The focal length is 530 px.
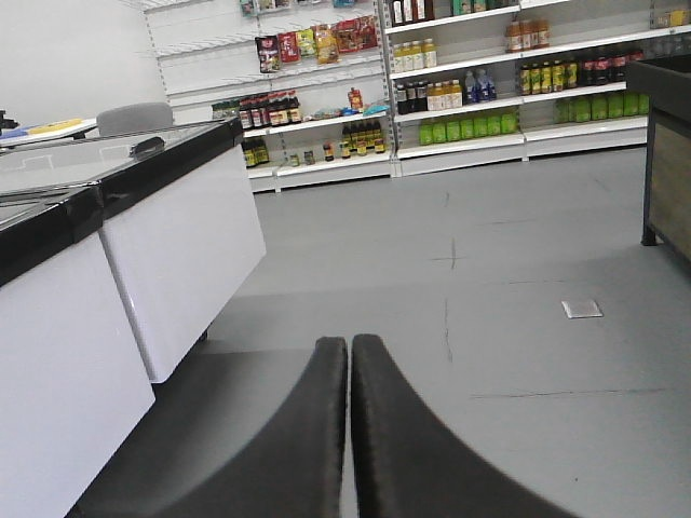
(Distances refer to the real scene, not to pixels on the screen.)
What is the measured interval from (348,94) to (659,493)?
3515 millimetres

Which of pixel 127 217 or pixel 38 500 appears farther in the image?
pixel 127 217

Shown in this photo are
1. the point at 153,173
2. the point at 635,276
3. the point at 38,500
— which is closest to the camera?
the point at 38,500

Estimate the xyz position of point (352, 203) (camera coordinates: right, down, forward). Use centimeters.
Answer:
(5.6, -25.7, 351.3)

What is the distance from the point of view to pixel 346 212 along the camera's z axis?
132.64 inches

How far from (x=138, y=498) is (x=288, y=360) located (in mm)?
639

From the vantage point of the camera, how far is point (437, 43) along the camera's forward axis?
3926mm

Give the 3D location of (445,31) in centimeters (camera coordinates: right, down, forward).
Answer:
(73.5, -153.0, 388.6)

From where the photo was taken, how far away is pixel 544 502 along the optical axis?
6.3 cm

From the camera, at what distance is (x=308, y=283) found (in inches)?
97.40

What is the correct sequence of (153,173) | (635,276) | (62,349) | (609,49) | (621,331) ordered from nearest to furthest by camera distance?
1. (62,349)
2. (153,173)
3. (621,331)
4. (635,276)
5. (609,49)

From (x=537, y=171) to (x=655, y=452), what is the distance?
2478 millimetres

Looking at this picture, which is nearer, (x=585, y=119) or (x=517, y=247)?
(x=517, y=247)

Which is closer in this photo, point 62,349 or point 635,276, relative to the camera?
point 62,349

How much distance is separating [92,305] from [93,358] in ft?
0.34

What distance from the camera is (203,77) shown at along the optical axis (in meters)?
4.31

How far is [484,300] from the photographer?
6.747 ft

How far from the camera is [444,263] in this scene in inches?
95.31

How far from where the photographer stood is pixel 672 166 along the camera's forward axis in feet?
6.22

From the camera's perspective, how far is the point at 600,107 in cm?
374.8

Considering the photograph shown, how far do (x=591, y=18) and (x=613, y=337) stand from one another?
2841 millimetres

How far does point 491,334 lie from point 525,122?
2.60 meters

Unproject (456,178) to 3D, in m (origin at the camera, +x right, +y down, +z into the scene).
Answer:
(0.767, -0.437, 3.647)
